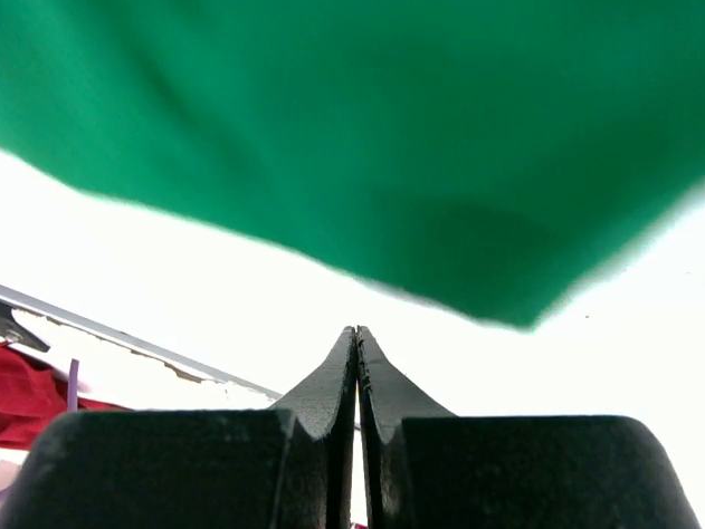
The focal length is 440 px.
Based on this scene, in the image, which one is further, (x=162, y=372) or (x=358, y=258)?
(x=162, y=372)

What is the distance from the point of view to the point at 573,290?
12.4 centimetres

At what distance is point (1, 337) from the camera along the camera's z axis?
378 millimetres

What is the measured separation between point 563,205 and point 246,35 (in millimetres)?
82

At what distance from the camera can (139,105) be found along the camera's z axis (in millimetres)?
123

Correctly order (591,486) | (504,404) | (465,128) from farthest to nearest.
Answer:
(504,404) → (465,128) → (591,486)

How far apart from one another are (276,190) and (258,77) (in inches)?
1.43

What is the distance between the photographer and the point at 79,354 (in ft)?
1.233

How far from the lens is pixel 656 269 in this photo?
0.108 m

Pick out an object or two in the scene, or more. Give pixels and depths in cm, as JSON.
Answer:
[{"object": "green t-shirt", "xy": [387, 131], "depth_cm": 10.3}]

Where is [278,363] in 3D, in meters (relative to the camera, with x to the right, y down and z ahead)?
(-0.042, 0.057, 0.252)

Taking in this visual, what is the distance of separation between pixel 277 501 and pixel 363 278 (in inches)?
4.91

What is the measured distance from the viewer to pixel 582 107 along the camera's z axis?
0.274 feet

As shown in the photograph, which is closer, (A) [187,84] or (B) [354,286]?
(A) [187,84]

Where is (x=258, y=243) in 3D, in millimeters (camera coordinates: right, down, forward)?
(-34, -7, 158)

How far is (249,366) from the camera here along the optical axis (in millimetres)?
272

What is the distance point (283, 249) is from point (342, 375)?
68 millimetres

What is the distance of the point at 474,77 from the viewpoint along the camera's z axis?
8.6 centimetres
